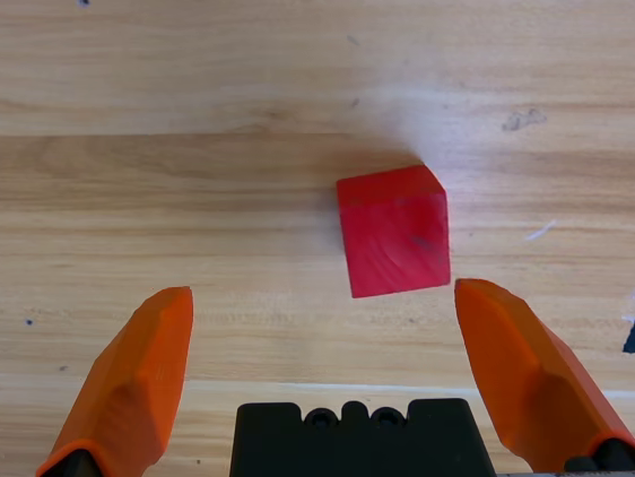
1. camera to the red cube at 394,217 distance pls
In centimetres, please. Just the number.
16.5
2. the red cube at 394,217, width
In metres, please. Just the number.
0.038
